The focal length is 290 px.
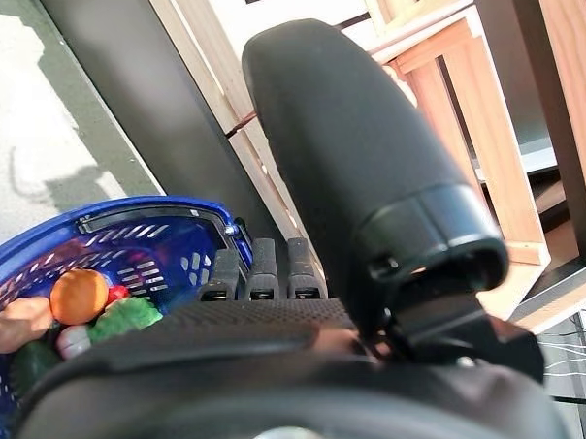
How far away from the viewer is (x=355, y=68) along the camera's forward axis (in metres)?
0.069

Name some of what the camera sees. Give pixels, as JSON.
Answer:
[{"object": "basket", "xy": [130, 234]}]

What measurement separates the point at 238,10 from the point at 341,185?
1.361ft

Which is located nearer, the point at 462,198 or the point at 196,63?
the point at 462,198

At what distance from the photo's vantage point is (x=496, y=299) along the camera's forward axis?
476mm

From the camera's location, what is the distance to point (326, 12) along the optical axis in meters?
0.439

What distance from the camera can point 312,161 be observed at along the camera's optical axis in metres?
0.066

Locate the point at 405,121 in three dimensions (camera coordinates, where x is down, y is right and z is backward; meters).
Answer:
(-0.021, 0.024, -0.062)

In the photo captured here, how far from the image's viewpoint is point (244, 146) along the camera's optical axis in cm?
33.0

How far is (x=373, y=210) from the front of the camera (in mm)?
56

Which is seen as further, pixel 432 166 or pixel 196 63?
pixel 196 63

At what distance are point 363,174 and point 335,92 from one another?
22 mm

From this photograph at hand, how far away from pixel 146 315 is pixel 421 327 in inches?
18.44

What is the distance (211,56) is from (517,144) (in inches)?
17.88

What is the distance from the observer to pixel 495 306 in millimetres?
464

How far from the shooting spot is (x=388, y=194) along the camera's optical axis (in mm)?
55

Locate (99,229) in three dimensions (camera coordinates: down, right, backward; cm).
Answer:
(0.9, -18.0, -27.3)
